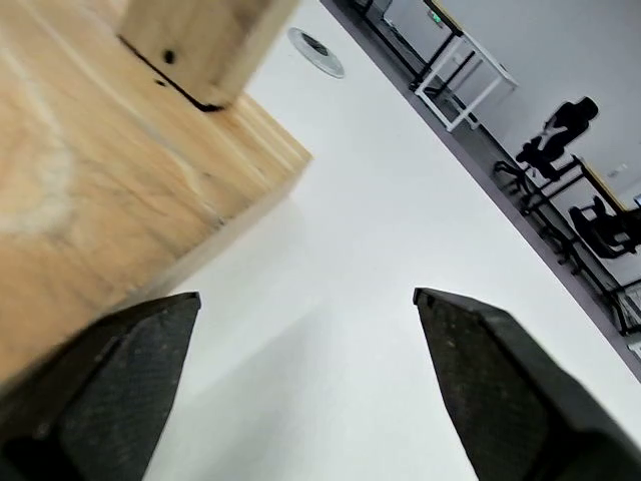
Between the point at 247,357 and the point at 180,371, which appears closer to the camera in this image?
the point at 180,371

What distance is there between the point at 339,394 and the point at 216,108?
14.5cm

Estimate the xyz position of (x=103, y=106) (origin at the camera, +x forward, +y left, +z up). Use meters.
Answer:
(0.107, 0.075, 0.055)

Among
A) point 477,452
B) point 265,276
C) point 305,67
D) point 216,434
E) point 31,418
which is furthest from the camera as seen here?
point 305,67

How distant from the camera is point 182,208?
101mm

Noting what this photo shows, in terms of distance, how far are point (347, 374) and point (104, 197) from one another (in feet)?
0.386

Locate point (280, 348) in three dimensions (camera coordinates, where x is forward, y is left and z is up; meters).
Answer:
(0.133, 0.016, -0.037)

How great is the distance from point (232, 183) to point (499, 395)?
0.112 metres

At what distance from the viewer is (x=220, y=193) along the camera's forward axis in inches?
4.59

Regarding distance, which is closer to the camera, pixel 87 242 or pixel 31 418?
pixel 31 418

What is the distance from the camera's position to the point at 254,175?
13.7cm

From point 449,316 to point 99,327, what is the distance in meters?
0.087

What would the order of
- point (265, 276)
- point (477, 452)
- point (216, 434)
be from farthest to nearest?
point (265, 276) → point (216, 434) → point (477, 452)

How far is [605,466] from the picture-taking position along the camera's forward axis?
1.74 inches

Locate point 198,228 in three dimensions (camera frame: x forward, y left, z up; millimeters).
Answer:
(101, 39, 11)

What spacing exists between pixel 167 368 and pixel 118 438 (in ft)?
0.066

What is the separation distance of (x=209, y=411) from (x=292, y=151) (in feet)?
0.425

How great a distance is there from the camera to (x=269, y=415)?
0.115 metres

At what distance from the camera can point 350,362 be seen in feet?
0.483

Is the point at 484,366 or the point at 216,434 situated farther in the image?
the point at 216,434

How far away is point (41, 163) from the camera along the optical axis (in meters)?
0.084

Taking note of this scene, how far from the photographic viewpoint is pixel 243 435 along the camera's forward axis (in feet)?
0.352

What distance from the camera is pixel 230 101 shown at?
0.502 feet
